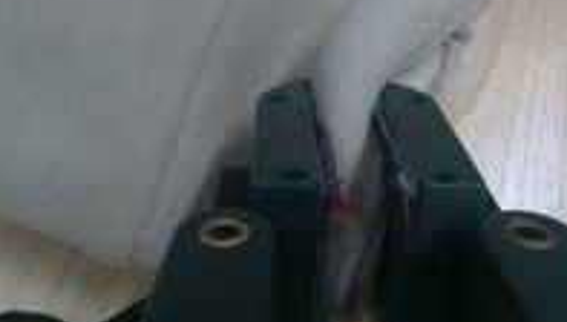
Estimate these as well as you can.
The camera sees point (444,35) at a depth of 5.1 inches.
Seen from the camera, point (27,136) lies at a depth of 4.0 inches.
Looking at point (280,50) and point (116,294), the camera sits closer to point (116,294).
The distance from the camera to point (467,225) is 3.1 inches.
